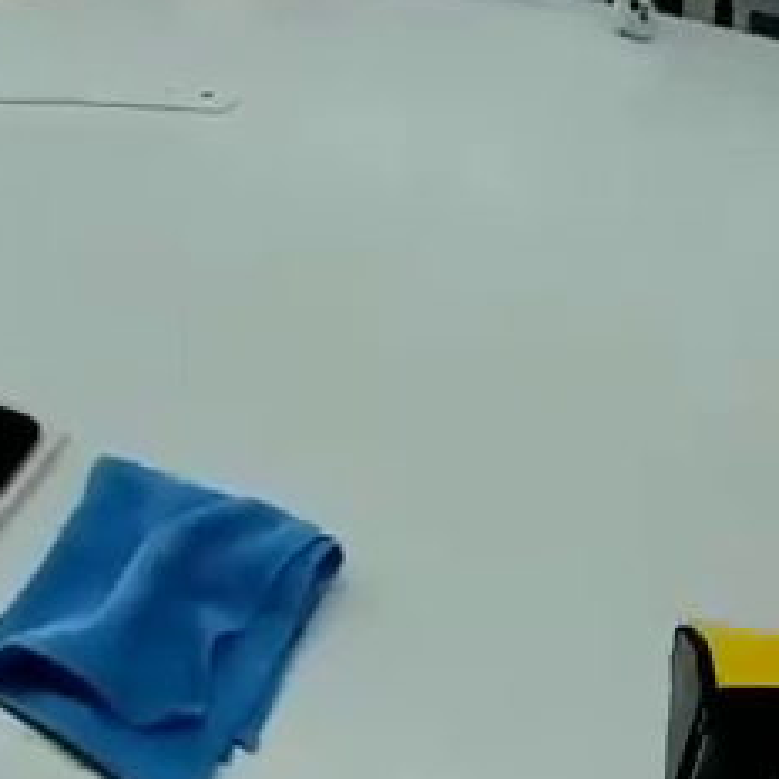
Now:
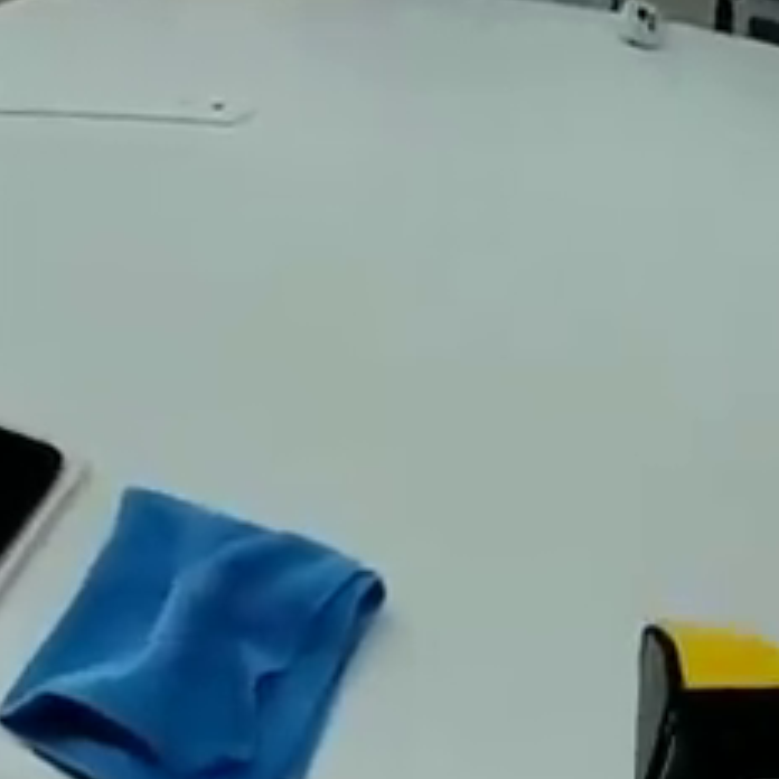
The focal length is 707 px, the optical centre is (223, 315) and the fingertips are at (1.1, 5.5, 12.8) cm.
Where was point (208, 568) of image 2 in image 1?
[172, 531]
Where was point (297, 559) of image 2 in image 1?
[257, 524]
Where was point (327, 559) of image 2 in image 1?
[286, 524]
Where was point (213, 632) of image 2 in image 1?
[173, 593]
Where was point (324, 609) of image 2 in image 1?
[281, 573]
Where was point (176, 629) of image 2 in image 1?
[137, 588]
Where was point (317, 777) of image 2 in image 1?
[271, 735]
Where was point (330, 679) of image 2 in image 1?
[287, 641]
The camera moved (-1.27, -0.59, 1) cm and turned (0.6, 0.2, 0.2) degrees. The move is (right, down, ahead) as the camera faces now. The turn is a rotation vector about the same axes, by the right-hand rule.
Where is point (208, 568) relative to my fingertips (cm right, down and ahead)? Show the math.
Match in image 1: (172, 531)
Lens distortion: small
With the camera's turn undone = (172, 531) rotated by (-0.6, -0.2, -0.2) degrees = (170, 539)
Shift in x = 170 - 208 = -38 px
Pixels from centre = 170 - 223 = -53 px
Depth = (focal length · move right - pixels from centre · move ahead) / shift = (707 · (-1.27) - (-53) · 1) / (-38) = (-897.89 - (-53)) / (-38) = -844.89 / (-38) = 22.2 cm
Right of the camera ≈ -0.5 cm
Down from the camera ≈ 8.3 cm
From the fingertips = (right, down, depth) - fingertips = (-0.5, 8.3, 22.2) - (1.1, 5.5, 12.8) = (-1.6, 2.8, 9.4) cm
Between the fingers? no
